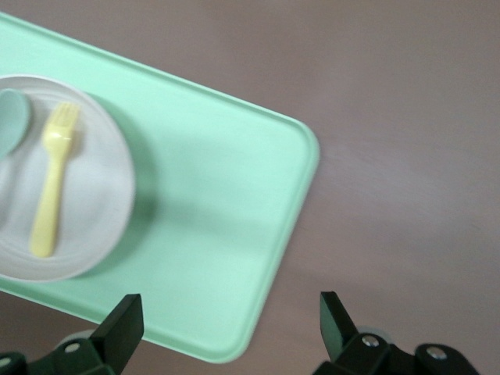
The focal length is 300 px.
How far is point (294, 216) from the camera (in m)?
0.303
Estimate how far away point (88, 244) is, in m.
0.311
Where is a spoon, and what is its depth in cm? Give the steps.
Position in the image: (14, 105)
Endpoints: (15, 90), (15, 148)
Apparent span = 148 − 90 = 58 px
True span ≈ 5.5 cm
Depth = focal length × true span ÷ apparent span = 300 × 5.5 ÷ 58 = 28.4 cm
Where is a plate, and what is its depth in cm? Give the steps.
Position in the image: (99, 181)
Endpoints: (67, 84), (67, 277)
Apparent span = 277 − 84 = 193 px
True span ≈ 19.3 cm
Depth = focal length × true span ÷ apparent span = 300 × 19.3 ÷ 193 = 30.0 cm
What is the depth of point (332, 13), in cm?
28.4
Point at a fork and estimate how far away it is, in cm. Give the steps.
Position in the image: (58, 137)
Endpoints: (37, 255), (64, 102)
Apparent span = √((64 − 37)² + (255 − 102)²) = 155 px
True span ≈ 15.9 cm
Depth = focal length × true span ÷ apparent span = 300 × 15.9 ÷ 155 = 30.8 cm
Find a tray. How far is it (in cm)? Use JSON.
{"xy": [224, 164], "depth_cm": 30.1}
